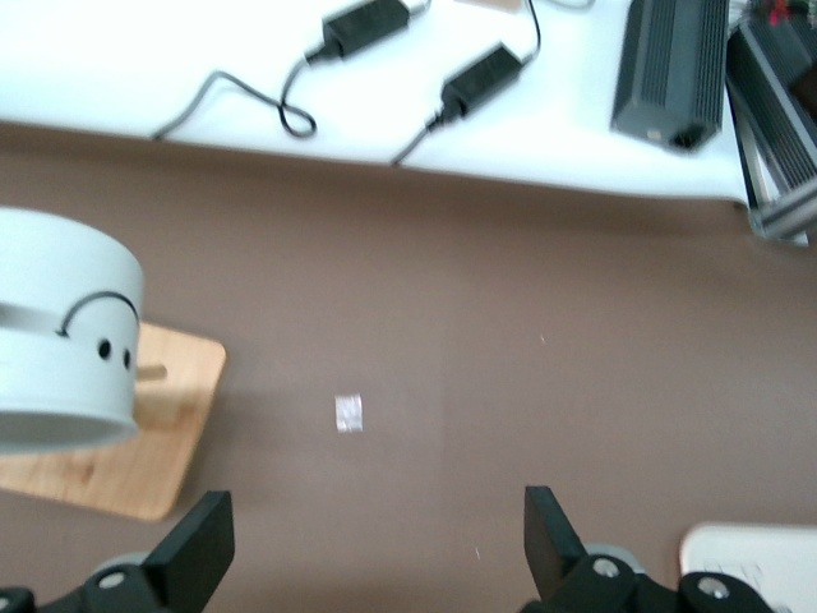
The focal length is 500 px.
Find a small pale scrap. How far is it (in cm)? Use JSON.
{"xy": [347, 405], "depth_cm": 47.4}
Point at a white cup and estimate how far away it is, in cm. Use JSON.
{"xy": [69, 280], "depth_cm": 20.1}
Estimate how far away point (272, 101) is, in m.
0.579
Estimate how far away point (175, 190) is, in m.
0.518
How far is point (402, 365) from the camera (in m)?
0.495
